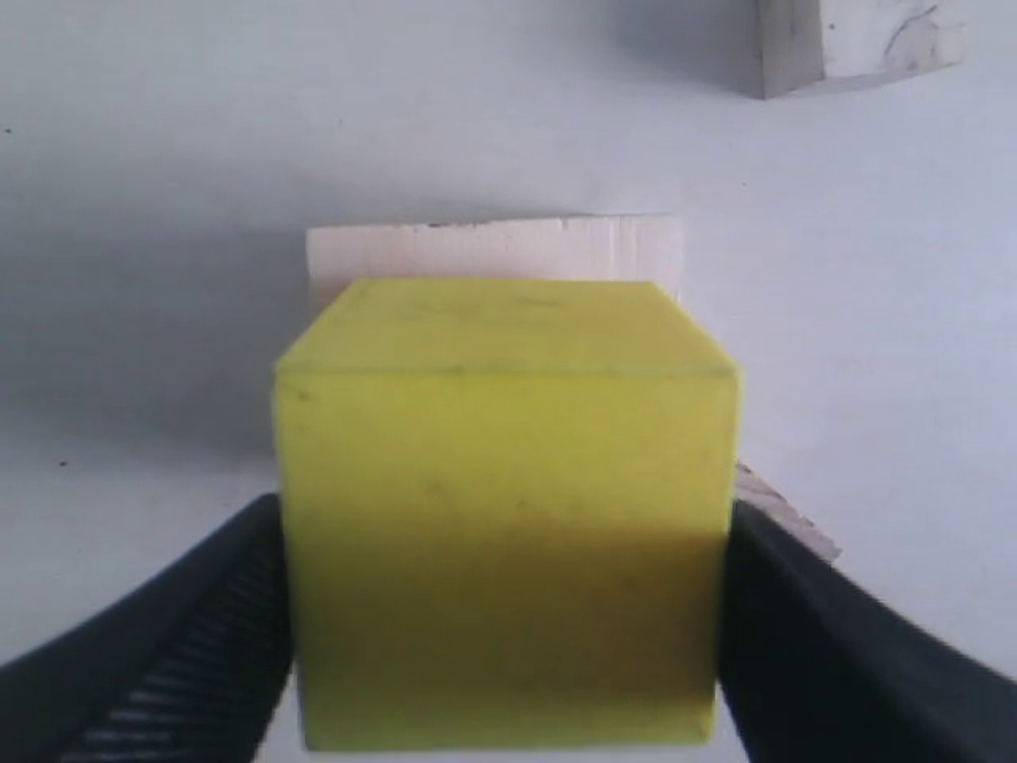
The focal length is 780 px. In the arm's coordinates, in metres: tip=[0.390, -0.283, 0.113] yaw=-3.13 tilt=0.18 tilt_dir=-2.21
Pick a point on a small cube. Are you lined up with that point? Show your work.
Small cube: at (506, 452)
Spot straight below the gripper: (516, 554)
Error right in the picture ≈ -0.004 m
Error up in the picture ≈ 0.024 m
Picture right, in the arm's axes = (cos(yaw), sin(yaw)) = (cos(-3.13), sin(-3.13)) = (-1.000, -0.012)
Picture up, in the arm's axes = (-sin(yaw), cos(yaw)) = (0.012, -1.000)
Move = error right · picture right + error up · picture up = -0.004 · (-1.000, -0.012) + 0.024 · (0.012, -1.000) = (0.004, -0.024) m
Goal = tip + move = (0.390, -0.283) + (0.004, -0.024) = (0.394, -0.307) m
Length of the move = √(0.004² + (-0.024)²) = 0.024 m
Lined up (within 0.02 m)? 0.024 ≥ 0.02, so no
